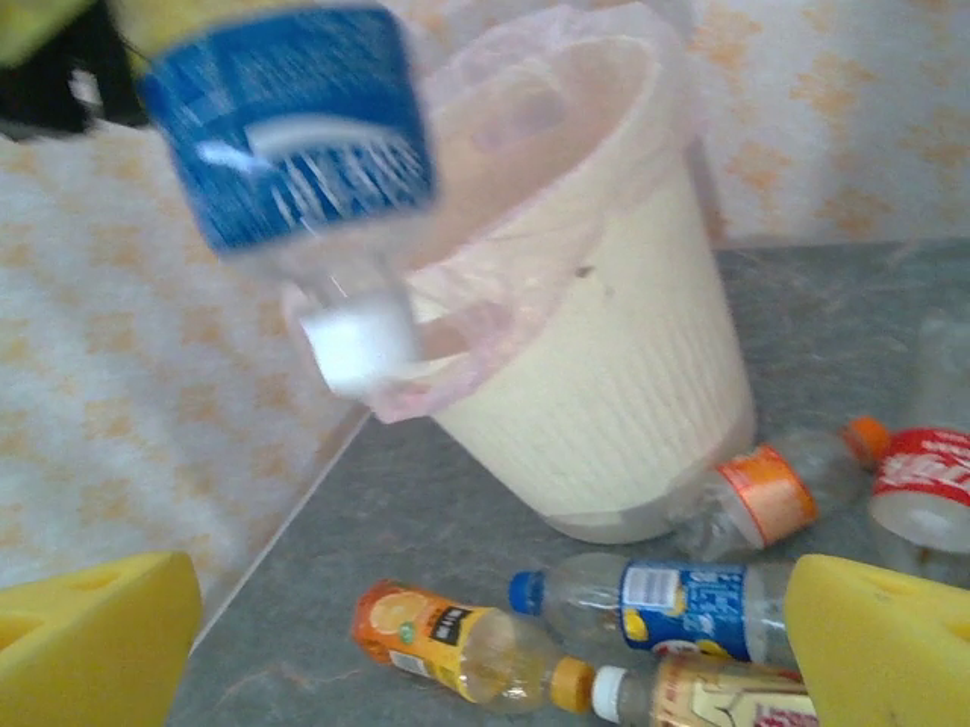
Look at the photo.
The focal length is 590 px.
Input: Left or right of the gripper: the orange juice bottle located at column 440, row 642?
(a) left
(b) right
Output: (a)
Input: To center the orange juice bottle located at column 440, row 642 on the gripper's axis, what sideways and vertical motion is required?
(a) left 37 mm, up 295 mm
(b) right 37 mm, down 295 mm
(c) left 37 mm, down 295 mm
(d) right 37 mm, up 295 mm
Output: (c)
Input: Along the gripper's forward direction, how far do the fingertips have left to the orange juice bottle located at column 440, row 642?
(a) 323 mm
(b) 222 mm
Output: (b)
